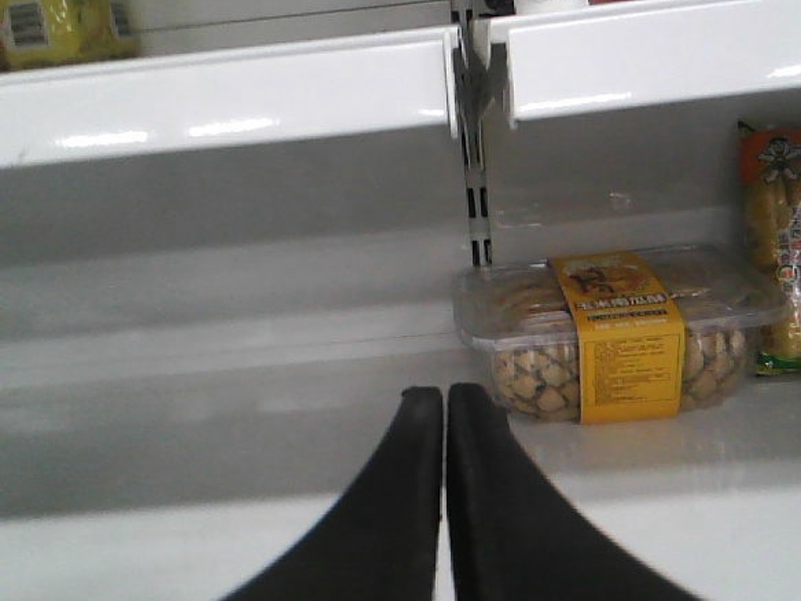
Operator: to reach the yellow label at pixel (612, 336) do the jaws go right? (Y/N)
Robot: Y.
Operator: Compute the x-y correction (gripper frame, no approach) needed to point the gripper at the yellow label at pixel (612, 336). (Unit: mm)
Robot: Right by 122 millimetres, then down by 145 millimetres.
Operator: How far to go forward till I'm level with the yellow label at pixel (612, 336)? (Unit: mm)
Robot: 319 millimetres.
